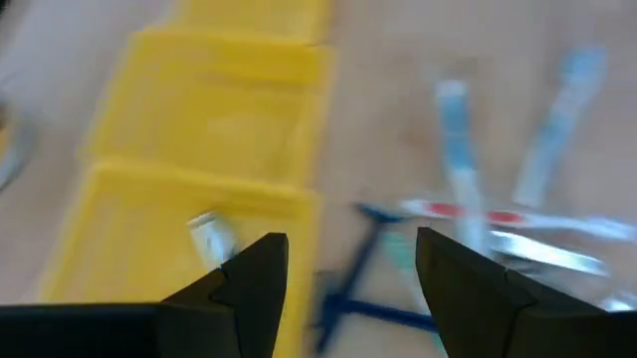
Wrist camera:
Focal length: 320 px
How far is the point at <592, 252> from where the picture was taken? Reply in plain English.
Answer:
That's 0.234 m.
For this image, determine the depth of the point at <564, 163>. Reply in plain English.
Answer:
Estimated at 0.255 m.
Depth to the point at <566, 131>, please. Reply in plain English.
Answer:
0.263 m or so.
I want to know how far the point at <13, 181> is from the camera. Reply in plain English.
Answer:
It's about 0.271 m away.
